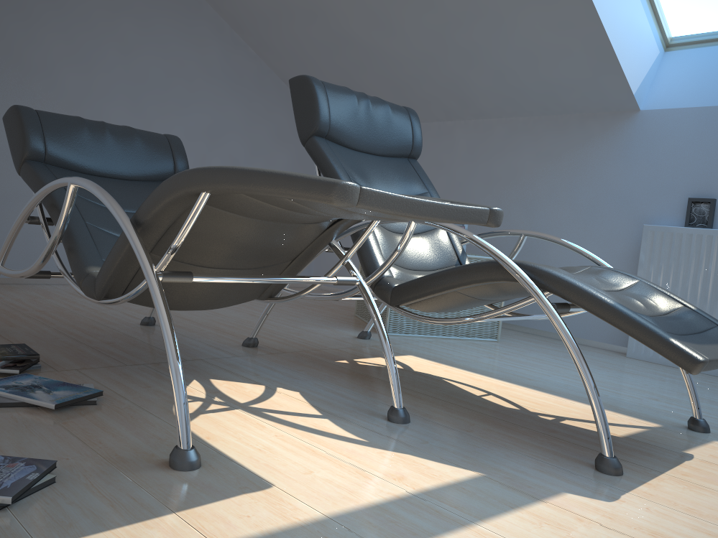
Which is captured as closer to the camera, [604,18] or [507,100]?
[604,18]

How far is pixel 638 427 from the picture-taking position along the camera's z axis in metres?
2.26

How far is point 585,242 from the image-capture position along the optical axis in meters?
4.15

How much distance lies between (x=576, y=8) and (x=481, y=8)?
0.56 metres

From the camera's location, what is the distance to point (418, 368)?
113 inches

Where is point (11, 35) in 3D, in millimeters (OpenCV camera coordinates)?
(-2197, -1478, 4037)

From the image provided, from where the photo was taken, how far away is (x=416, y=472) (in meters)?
1.61

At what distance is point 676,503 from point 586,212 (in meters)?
2.82

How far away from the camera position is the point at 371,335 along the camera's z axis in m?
3.51

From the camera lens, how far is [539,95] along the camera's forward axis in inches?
166

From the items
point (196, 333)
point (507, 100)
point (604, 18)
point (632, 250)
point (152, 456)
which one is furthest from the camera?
point (507, 100)

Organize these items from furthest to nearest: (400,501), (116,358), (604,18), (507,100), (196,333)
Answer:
1. (507,100)
2. (604,18)
3. (196,333)
4. (116,358)
5. (400,501)

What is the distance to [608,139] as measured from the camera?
160 inches

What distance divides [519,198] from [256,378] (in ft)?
9.01

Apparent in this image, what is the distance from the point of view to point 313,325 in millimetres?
3808

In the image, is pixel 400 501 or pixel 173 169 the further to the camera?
pixel 173 169

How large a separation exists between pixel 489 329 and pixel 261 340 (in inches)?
57.6

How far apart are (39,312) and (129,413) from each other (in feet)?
5.74

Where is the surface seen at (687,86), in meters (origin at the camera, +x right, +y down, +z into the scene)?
(1.97, -1.09, 3.82)

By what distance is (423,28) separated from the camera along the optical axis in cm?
412

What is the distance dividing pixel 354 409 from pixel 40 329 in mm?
1623

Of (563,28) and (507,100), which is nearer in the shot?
(563,28)

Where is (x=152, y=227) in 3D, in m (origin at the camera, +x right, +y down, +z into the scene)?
(-0.57, -0.12, 1.76)
